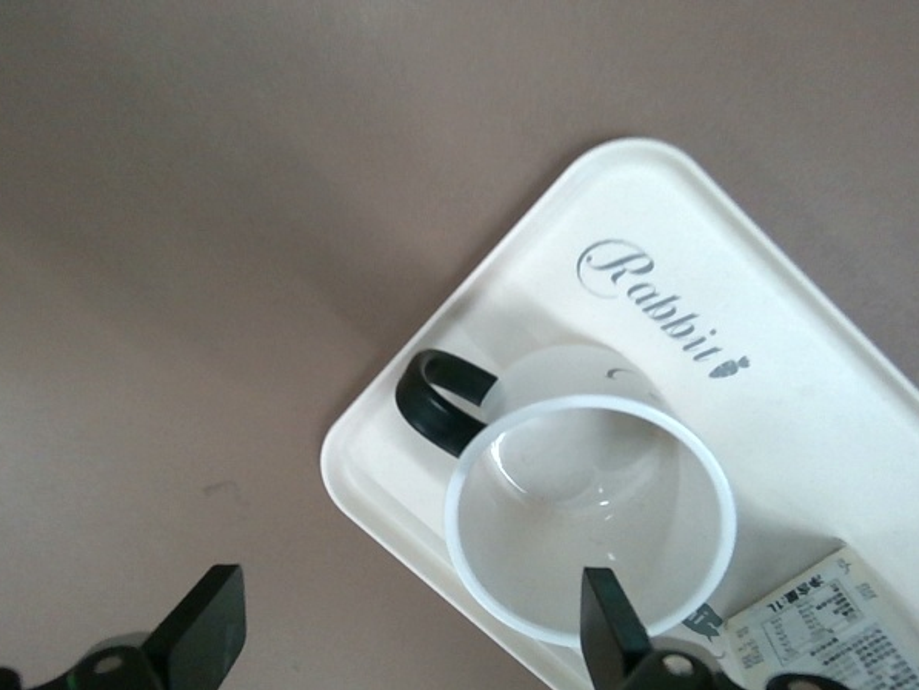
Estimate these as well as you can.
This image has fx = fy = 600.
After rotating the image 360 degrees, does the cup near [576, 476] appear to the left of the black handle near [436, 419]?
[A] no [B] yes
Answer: A
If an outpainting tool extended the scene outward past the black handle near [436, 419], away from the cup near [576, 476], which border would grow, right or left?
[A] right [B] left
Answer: B
